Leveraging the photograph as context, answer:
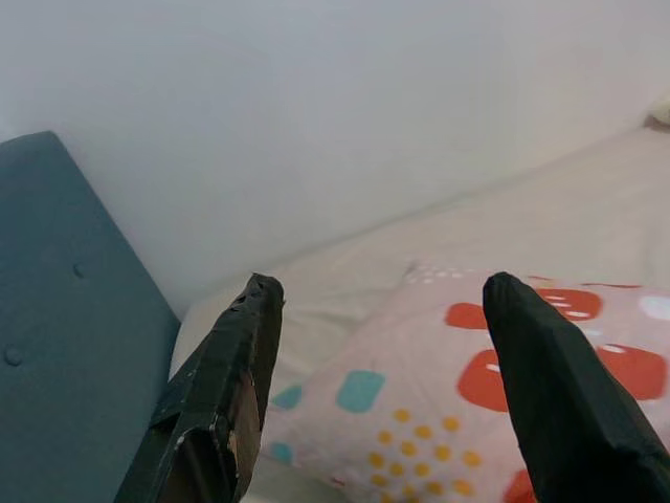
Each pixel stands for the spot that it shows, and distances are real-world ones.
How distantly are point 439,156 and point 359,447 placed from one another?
2.317 ft

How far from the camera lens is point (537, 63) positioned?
2.981ft

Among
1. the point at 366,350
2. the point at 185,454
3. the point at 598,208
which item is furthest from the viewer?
the point at 598,208

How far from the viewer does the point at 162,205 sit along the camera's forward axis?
2.860 ft

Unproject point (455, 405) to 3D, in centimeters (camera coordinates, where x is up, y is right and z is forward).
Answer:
(-13.5, 10.4, 37.4)

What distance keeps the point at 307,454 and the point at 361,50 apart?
2.384ft

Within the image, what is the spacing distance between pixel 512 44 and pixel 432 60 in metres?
0.175

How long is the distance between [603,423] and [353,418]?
384 mm

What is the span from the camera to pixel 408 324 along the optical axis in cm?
47.5

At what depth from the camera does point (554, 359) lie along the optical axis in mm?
74

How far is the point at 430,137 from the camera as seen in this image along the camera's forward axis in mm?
930

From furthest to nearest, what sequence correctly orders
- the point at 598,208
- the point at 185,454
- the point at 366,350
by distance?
the point at 598,208, the point at 366,350, the point at 185,454

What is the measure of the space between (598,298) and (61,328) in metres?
0.640

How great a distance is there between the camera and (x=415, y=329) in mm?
464

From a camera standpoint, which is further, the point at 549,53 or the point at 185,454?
the point at 549,53

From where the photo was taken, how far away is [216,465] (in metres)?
0.065

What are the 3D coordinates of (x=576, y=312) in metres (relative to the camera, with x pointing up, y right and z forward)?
(-0.059, 0.226, 0.404)

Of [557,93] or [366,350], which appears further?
[557,93]

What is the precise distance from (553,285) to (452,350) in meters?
0.144

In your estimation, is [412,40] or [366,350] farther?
[412,40]

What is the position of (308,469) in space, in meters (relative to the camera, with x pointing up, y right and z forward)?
(-0.226, -0.030, 0.439)

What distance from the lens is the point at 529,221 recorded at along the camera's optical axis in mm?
840

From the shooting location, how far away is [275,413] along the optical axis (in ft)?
1.563
